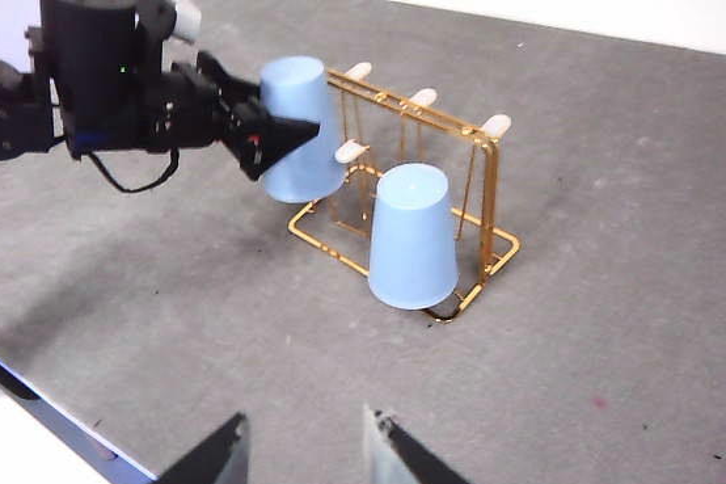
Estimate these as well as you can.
Q1. gripper has to go right for the light blue cup at column 294, row 81?
A1. No.

Q2. wrist cam says up or down from the gripper's centerline for the light blue cup at column 294, row 81?
A2. Up.

Q3. Forward gap along the gripper's axis between gripper tips and the light blue cup at column 294, row 81 in inches? No need to be exact.
A3. 16 in.

